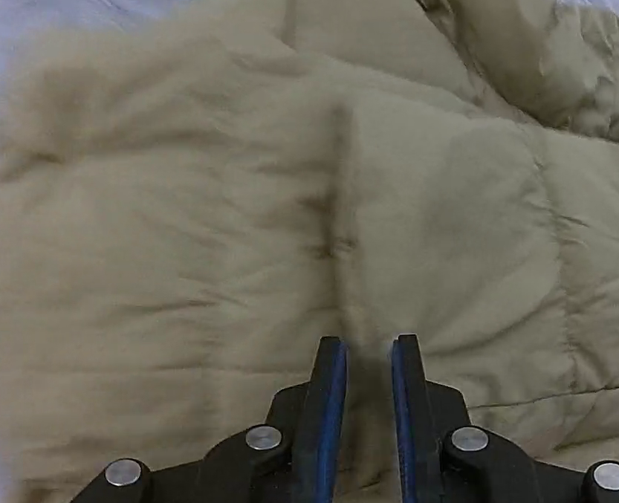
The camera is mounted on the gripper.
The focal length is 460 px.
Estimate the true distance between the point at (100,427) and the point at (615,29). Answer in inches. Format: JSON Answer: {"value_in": 13.5}
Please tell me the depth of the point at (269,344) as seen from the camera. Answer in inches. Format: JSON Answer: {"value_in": 5.6}
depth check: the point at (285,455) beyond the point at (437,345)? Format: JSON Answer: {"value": false}
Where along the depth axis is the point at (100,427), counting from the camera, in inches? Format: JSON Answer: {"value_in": 4.9}
